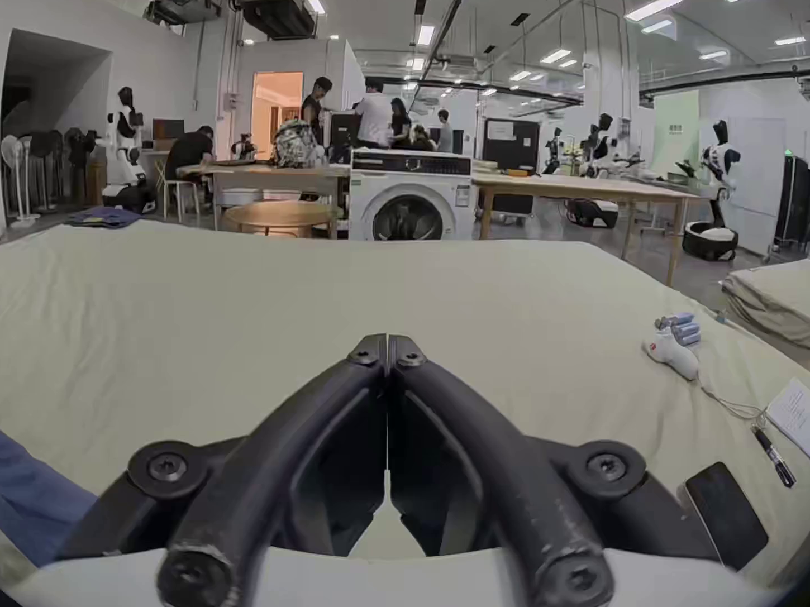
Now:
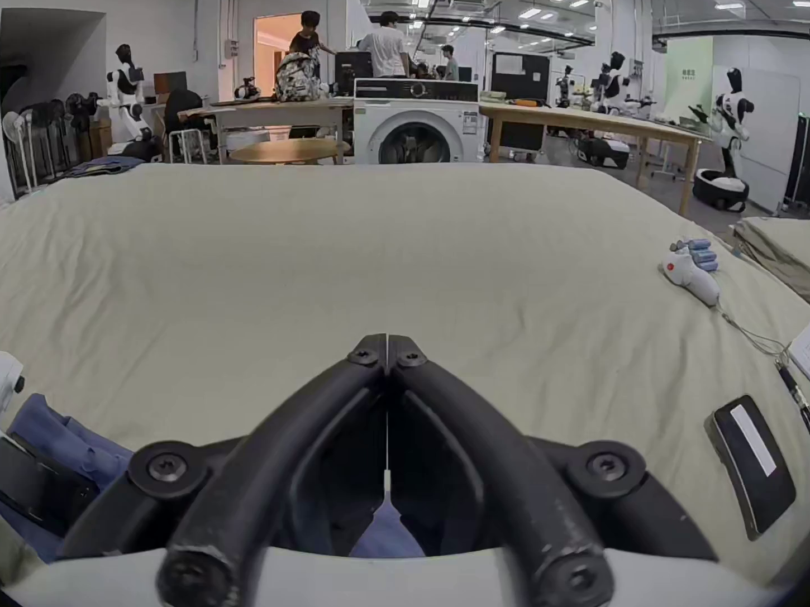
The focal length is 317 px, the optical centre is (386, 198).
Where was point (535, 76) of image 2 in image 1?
[526, 142]
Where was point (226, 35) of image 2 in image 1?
[226, 87]
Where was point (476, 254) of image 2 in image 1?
[470, 341]
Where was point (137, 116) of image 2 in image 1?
[133, 161]
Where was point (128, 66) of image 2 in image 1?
[129, 110]
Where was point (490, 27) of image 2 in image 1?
[482, 89]
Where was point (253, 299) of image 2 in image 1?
[262, 384]
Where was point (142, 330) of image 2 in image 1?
[156, 408]
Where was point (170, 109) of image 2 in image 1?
[169, 165]
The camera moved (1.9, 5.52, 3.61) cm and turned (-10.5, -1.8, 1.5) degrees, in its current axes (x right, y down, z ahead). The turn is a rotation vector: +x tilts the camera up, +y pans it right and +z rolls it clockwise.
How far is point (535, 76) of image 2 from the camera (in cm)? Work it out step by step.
Match in image 1: (526, 142)
Lens distortion: too large to triangulate
Estimated depth ≈ 310.8 cm
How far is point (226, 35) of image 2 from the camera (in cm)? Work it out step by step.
Match in image 1: (226, 87)
Lens distortion: too large to triangulate
Estimated depth ≈ 520.8 cm
